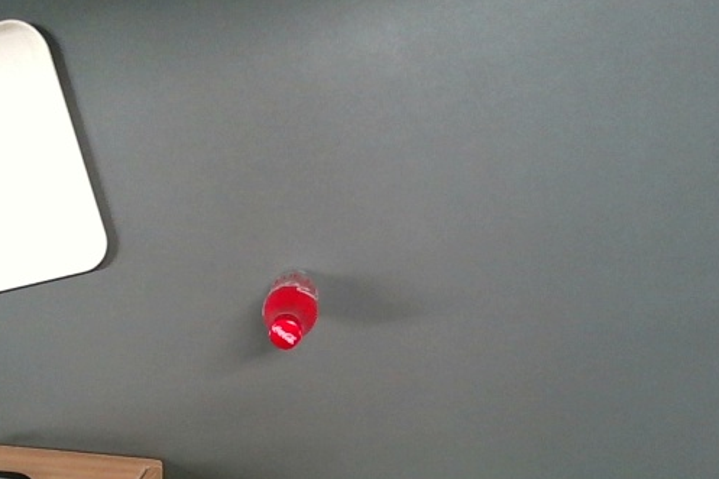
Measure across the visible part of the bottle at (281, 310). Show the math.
Physical size: about 5.4 cm
Edges: (262, 310), (317, 310)
Size in the image = 317 - 262 = 55 px
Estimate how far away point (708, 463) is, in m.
0.68
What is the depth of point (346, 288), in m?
0.63
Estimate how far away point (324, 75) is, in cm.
57.3
